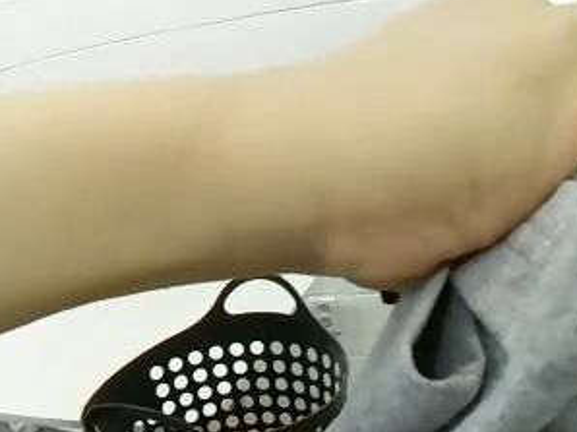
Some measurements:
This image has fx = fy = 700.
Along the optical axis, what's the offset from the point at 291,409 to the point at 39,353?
The point at 39,353 is farther from the camera than the point at 291,409 by 48 centimeters.

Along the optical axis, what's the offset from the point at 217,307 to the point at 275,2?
The point at 275,2 is farther from the camera than the point at 217,307 by 97 centimeters.

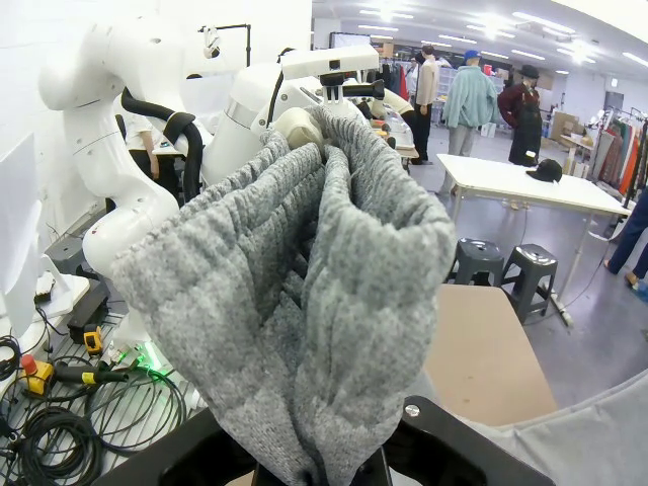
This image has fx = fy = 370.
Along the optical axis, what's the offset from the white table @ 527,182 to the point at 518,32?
The point at 518,32 is farther from the camera than the white table @ 527,182 by 284 centimeters.

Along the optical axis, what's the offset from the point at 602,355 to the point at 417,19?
The point at 417,19 is farther from the camera than the point at 602,355 by 364 centimeters.

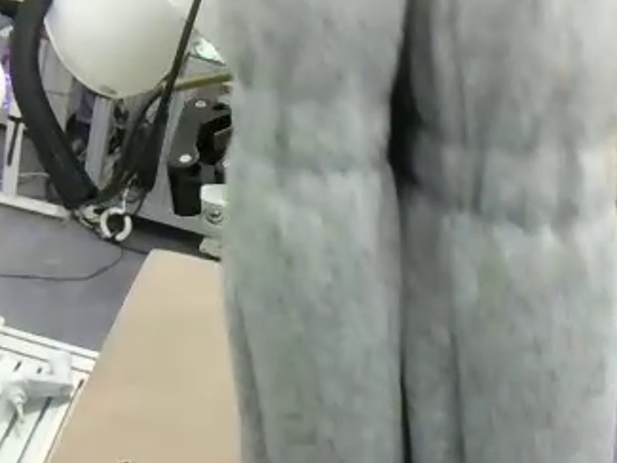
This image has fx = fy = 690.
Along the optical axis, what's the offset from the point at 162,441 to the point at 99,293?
The point at 99,293 is farther from the camera than the point at 162,441 by 159 centimeters.

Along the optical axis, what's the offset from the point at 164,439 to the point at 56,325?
The point at 56,325 is farther from the camera than the point at 164,439 by 138 centimeters.

